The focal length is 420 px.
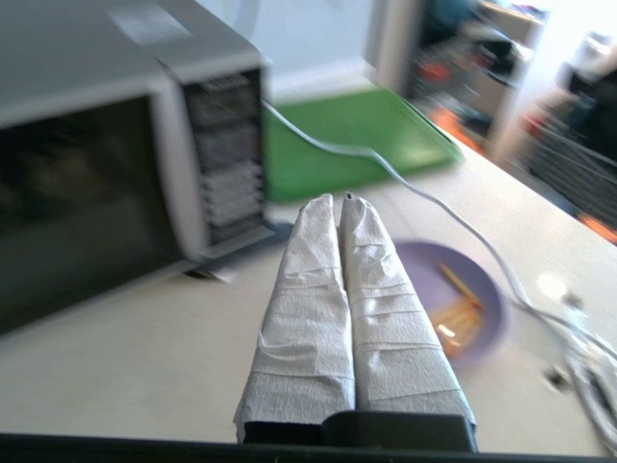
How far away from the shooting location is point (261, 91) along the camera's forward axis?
16.40 inches

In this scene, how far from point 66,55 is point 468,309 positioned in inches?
21.39

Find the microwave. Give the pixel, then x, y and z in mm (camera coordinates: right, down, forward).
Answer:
(38, 160), at (-226, -59, 343)

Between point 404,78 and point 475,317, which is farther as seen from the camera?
point 404,78

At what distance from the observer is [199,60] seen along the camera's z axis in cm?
38.3

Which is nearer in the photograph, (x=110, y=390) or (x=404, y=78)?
(x=110, y=390)

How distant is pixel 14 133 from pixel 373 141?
0.611m

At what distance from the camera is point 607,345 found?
548 mm

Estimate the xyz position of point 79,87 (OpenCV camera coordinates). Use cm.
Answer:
(-18.7, -11.7, 33.7)

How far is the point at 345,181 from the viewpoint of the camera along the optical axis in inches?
28.21

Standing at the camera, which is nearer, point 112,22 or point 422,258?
point 112,22

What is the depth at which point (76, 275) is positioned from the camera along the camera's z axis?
439 millimetres

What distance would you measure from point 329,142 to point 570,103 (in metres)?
0.785

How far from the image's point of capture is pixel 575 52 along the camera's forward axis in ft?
4.117

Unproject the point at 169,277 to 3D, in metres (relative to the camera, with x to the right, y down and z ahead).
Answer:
(-0.190, 0.063, 0.569)

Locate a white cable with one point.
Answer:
(429, 192)

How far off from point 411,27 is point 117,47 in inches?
27.79

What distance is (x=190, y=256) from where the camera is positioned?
1.692 ft

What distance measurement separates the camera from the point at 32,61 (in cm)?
36.7
